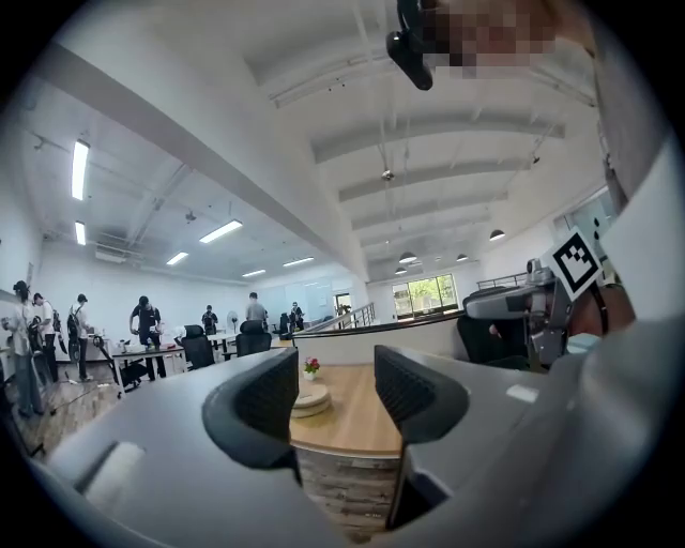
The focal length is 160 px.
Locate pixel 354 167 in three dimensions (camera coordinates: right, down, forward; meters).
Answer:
(0.337, -2.149, 2.977)

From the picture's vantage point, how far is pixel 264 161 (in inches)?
45.02

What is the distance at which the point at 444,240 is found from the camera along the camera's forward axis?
5614 millimetres

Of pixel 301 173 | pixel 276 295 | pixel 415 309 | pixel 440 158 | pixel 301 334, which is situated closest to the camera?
pixel 301 334

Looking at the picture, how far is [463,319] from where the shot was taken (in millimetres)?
972

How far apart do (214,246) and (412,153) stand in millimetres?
6158

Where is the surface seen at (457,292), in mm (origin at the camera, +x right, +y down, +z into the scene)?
(4390, 777, 5144)

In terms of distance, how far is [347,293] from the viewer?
5.827 meters

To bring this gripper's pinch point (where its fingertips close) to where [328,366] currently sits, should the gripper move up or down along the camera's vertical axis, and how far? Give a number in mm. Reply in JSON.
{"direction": "down", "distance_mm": 700}

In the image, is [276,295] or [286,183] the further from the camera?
[276,295]

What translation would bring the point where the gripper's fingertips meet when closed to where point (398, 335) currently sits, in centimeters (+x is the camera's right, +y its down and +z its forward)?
(43.8, 42.1, 100.0)

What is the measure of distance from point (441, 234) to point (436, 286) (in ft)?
6.719

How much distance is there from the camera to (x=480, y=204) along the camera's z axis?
4263 mm

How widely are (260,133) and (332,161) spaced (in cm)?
193.5

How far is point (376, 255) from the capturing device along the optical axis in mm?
6238

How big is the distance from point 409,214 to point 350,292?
3330mm

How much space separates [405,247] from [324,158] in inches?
185.76

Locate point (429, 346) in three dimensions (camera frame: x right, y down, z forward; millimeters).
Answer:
(664, 544, 1023)

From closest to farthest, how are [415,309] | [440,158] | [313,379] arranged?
1. [313,379]
2. [440,158]
3. [415,309]

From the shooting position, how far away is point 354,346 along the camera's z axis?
3.901ft

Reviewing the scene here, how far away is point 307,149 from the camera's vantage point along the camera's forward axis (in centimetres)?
214.7

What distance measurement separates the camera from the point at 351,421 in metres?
0.508

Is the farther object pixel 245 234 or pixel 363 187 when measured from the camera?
pixel 245 234

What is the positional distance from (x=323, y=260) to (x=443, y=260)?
4630 mm

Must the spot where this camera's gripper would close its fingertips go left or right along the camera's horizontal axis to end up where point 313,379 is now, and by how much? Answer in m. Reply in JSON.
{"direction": "left", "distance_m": 0.178}

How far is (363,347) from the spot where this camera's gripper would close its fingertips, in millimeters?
1198

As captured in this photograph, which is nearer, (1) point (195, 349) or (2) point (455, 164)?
(1) point (195, 349)
